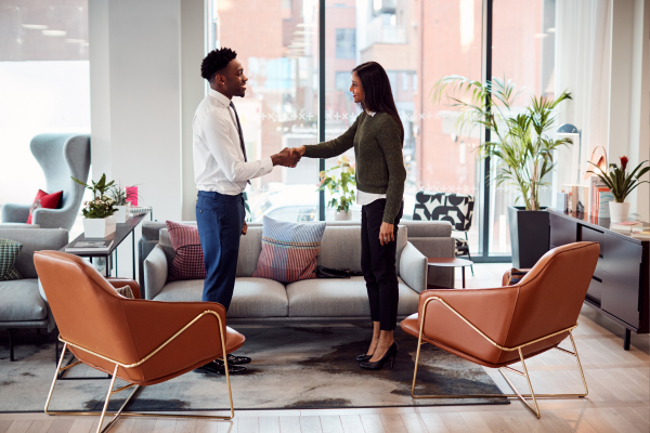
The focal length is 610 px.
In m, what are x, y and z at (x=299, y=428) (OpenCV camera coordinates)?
(-0.11, 0.95, 2.73)

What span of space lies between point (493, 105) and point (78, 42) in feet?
14.3

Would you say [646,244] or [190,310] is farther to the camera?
[646,244]

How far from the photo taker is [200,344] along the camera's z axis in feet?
8.70

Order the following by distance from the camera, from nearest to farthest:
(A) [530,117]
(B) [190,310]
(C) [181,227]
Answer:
(B) [190,310] < (C) [181,227] < (A) [530,117]

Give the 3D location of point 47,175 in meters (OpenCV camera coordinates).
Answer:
(-2.76, -0.40, 6.02)

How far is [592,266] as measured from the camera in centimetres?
282

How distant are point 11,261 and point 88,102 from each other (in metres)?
2.90

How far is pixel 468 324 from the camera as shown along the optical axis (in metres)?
2.76

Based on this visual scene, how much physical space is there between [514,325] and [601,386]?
93cm

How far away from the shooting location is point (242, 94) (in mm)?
3314

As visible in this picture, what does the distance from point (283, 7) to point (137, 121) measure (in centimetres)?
199

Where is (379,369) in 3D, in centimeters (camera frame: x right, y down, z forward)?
(31, 86, 338)

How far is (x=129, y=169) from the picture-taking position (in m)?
5.69

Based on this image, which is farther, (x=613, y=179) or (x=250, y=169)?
(x=613, y=179)

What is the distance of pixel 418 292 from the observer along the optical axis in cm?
369

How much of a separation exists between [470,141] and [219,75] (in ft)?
13.1

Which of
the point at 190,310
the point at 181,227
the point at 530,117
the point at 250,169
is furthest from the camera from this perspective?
the point at 530,117

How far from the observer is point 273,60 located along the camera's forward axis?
252 inches

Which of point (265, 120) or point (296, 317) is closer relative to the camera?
point (296, 317)

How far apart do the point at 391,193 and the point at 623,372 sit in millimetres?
1684

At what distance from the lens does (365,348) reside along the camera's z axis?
3.75 metres

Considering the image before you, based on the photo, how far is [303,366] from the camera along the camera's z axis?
346cm
